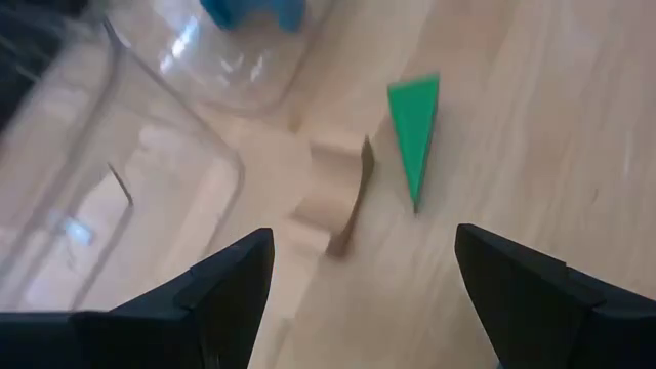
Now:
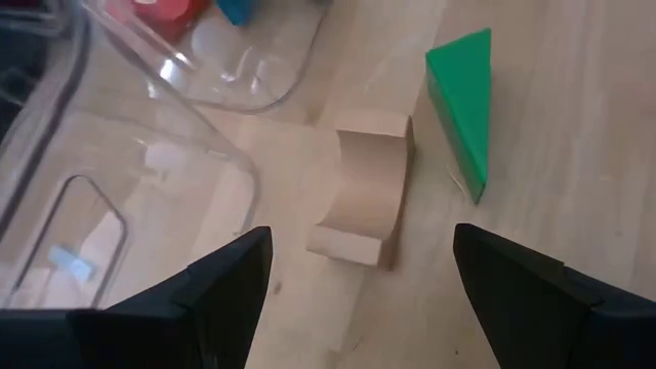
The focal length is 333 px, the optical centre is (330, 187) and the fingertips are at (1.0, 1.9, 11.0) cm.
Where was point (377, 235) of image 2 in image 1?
[332, 229]
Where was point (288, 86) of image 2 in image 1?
[275, 97]
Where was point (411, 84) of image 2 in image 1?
[378, 108]
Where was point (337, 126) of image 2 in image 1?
[312, 137]
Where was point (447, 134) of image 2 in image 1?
[400, 154]
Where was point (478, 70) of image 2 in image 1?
[424, 108]
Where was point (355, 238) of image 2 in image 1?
[313, 230]
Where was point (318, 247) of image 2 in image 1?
[284, 236]
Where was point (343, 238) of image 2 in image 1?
[306, 229]
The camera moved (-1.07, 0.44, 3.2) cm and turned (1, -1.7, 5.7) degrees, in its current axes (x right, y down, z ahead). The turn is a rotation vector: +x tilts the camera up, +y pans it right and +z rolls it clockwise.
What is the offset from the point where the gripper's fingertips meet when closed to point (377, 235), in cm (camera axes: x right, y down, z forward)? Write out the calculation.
Match in image 1: (332, 229)
Lens distortion: small
With the camera's turn undone = (332, 229) rotated by (-1, 1.7, -5.7) degrees = (346, 234)
Shift in x = 346 − 377 = -31 px
Pixels from centre = 346 − 330 = 16 px
Depth = (focal length × move right − pixels from centre × move ahead) ÷ shift = (333 × (-1.07) − 16 × 3.2) ÷ (-31) = (-356.31 − 51.2) ÷ (-31) = -407.51 ÷ (-31) = 13.1 cm
Right of the camera = (x − centre x) × depth ÷ focal length = (377 − 330) × 13.1 ÷ 333 = 1.8 cm
Down from the camera = (y − centre y) × depth ÷ focal length = (235 − 187) × 13.1 ÷ 333 = 1.9 cm
Offset = (right, down, depth) − fingertips = (1.8, 1.9, 13.1) − (1.0, 1.9, 11.0) = (0.8, 0.0, 2.1) cm
Between the fingers? no
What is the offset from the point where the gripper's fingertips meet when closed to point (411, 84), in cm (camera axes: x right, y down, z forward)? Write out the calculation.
Match in image 1: (378, 108)
Lens distortion: small
With the camera's turn undone = (378, 108) rotated by (-1, 1.7, -5.7) degrees = (380, 109)
Shift in x = 380 − 411 = -31 px
Pixels from centre = 380 − 330 = 50 px
Depth = (focal length × move right − pixels from centre × move ahead) ÷ shift = (333 × (-1.07) − 50 × 3.2) ÷ (-31) = (-356.31 − 160) ÷ (-31) = -516.31 ÷ (-31) = 16.7 cm
Right of the camera = (x − centre x) × depth ÷ focal length = (411 − 330) × 16.7 ÷ 333 = 4.1 cm
Down from the camera = (y − centre y) × depth ÷ focal length = (84 − 187) × 16.7 ÷ 333 = -5.2 cm
Offset = (right, down, depth) − fingertips = (4.1, -5.2, 16.7) − (1.0, 1.9, 11.0) = (3.1, -7.1, 5.7) cm
Between the fingers? no
